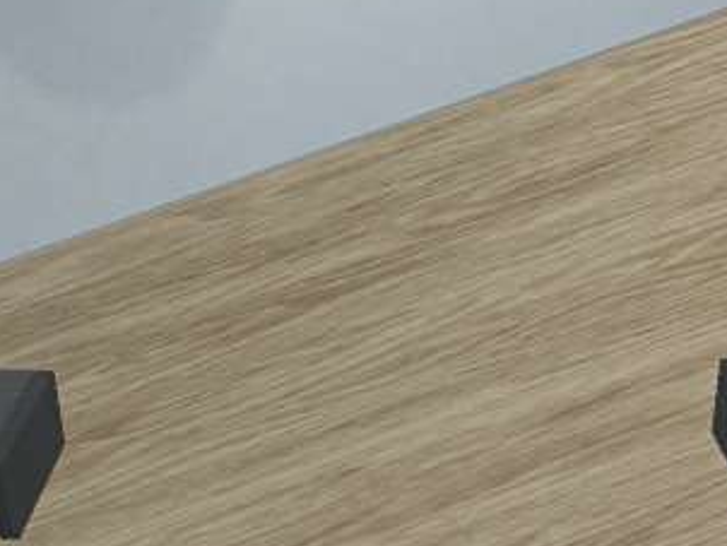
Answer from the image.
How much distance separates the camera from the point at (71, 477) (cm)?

About 98.5 cm

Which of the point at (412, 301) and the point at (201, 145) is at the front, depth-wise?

The point at (201, 145)

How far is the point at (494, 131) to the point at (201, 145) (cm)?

About 66.0 cm

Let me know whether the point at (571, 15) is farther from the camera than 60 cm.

No

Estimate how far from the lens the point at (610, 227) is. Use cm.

About 98.8 cm

